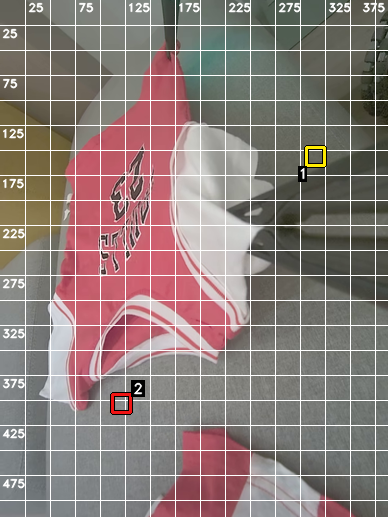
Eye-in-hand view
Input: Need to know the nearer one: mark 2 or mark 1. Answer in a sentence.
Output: Mark 1 is closer to the camera.
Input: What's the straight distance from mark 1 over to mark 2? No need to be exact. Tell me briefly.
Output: Approximately 304 mm.
